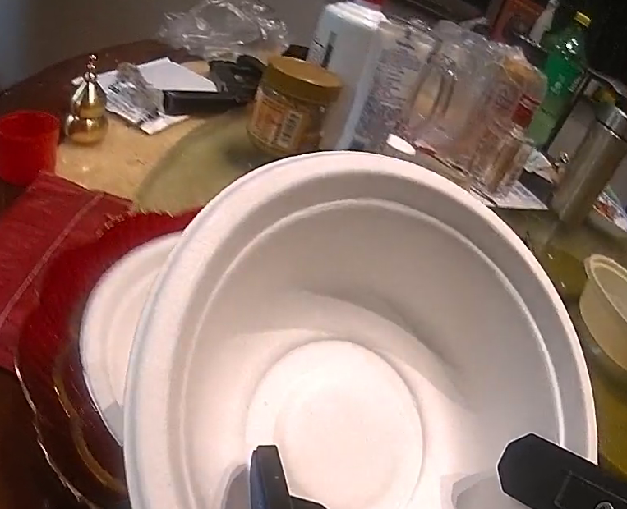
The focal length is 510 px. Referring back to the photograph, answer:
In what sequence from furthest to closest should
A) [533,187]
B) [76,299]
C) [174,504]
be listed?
[533,187], [76,299], [174,504]

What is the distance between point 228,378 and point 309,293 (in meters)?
0.03

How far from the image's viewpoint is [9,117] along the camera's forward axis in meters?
0.35

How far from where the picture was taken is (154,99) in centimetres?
48.5

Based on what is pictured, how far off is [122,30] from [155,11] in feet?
0.44

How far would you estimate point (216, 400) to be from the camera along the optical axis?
11.3cm

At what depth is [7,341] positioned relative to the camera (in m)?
0.23

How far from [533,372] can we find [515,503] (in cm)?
3.9

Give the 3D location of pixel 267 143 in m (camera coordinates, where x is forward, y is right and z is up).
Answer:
(0.447, -0.039, 0.100)

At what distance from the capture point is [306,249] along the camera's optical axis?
12.6cm

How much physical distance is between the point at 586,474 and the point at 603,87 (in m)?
1.78

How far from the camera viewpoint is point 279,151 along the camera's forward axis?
1.468ft

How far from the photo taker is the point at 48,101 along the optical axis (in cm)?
46.7

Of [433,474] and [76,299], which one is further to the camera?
[76,299]

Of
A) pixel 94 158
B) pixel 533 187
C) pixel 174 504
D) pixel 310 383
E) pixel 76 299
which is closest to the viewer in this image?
pixel 174 504

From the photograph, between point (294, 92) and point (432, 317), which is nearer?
point (432, 317)

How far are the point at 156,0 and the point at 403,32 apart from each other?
4.532ft

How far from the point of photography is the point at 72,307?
183mm

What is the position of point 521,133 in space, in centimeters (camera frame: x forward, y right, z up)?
(57.4, 25.7, 15.2)

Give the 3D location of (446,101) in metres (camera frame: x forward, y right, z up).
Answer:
(0.513, 0.146, 0.164)

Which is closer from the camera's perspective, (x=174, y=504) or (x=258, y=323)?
(x=174, y=504)

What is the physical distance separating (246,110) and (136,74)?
5.63 inches

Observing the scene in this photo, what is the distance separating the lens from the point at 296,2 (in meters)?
1.49
